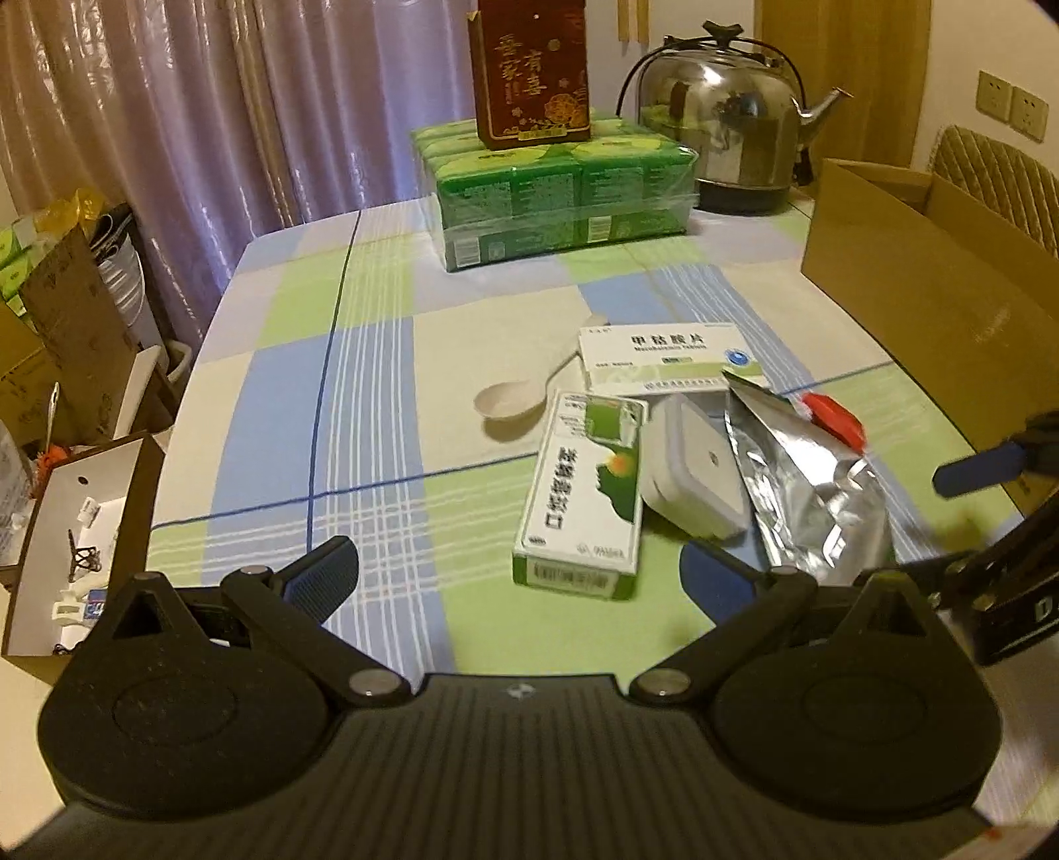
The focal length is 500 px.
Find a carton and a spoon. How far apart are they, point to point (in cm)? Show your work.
Carton: pixel (579, 530), depth ~ 21.7 cm
Spoon: pixel (505, 401), depth ~ 30.6 cm
Offset in the image plane ~ 7.5 cm
Depth offset = 30.6 - 21.7 = 8.9 cm
Straight-line distance = sqrt(offset in the image plane**2 + depth offset**2) = sqrt(7.5**2 + 8.9**2) = 11.6 cm
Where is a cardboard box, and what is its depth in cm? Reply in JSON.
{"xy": [119, 473], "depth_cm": 51.4}
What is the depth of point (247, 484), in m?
0.275
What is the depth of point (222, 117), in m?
0.784
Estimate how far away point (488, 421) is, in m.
0.305
